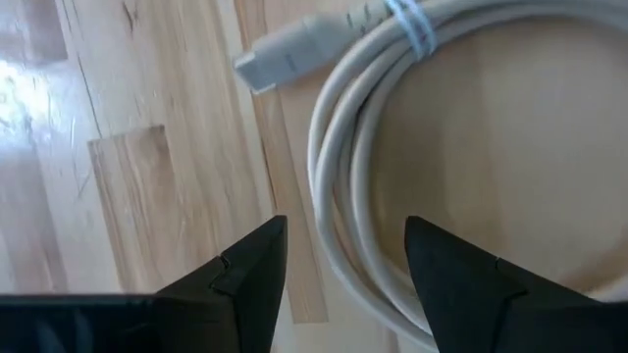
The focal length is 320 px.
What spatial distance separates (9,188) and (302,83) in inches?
6.38

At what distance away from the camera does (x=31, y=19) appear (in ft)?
0.489

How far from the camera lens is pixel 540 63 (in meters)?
0.111

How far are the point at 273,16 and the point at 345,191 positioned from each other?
76 mm

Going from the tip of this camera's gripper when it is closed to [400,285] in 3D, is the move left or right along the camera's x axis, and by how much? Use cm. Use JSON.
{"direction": "right", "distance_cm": 2.2}

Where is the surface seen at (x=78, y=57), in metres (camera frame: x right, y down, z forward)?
(-0.111, -0.057, 0.146)

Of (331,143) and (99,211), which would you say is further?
(99,211)

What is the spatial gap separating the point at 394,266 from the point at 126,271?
0.127 meters

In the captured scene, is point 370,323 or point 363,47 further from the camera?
point 370,323

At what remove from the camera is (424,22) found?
106 mm

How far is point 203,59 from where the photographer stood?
0.135 metres

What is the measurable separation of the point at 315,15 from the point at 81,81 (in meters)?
0.115

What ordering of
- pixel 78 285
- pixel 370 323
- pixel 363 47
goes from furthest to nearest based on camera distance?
pixel 78 285
pixel 370 323
pixel 363 47

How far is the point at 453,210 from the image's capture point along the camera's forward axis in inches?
4.80

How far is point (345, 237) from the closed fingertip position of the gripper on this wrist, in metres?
0.015

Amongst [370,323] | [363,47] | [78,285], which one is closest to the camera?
[363,47]

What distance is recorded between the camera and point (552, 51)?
0.110 m

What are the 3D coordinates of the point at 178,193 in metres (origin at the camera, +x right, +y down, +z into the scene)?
(-0.063, 0.006, 0.144)

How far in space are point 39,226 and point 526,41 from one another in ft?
0.765

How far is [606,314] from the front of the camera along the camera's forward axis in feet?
0.125

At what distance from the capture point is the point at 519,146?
0.378 feet

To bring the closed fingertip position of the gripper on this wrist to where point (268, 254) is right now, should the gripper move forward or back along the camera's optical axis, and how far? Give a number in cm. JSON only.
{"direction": "back", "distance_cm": 3.0}

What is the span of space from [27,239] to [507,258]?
226 mm

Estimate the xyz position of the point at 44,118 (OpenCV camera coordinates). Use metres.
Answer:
(-0.133, -0.030, 0.153)

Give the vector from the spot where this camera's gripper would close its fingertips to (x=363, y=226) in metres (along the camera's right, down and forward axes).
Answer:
(0.007, -0.002, 0.009)

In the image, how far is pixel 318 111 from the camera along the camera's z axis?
11.6 cm
